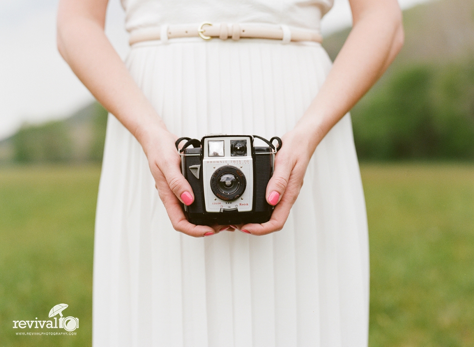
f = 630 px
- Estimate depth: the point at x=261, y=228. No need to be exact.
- Approximately 29 inches.
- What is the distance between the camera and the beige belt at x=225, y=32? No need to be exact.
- The camera is 31 inches from the beige belt at x=225, y=32.
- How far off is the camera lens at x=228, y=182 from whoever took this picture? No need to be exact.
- Estimated at 30 inches.
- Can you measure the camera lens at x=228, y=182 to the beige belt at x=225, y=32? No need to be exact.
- Approximately 8 inches.
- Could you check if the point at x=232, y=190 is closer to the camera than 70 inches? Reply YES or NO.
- YES
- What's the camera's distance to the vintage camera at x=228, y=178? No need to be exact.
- Maybe 30 inches.
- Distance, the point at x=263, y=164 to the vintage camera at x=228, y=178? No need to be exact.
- Straight line: 2 inches.
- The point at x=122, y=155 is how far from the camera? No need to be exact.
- Its depth is about 33 inches.
